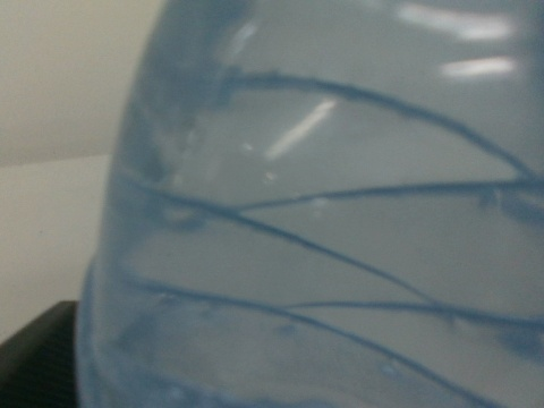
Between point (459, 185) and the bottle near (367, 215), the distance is 0.062 meters.
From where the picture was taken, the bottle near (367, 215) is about 0.277 meters away.
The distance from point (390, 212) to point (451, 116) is 0.095 meters.
